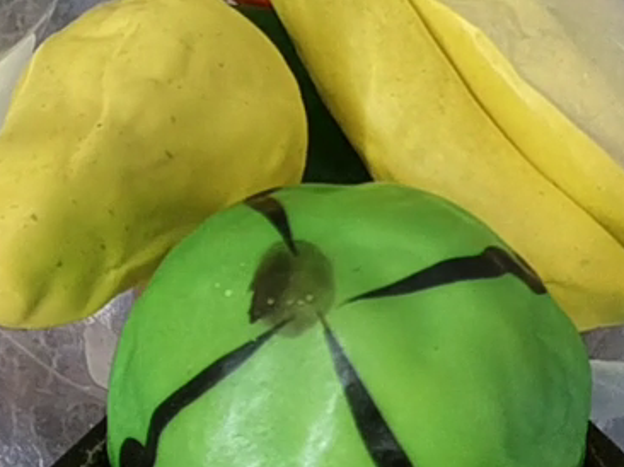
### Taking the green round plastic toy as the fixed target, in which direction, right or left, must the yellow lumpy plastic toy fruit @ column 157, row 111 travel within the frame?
right

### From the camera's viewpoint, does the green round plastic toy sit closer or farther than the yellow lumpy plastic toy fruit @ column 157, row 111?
closer

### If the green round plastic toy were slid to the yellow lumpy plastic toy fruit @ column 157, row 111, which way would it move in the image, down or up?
up

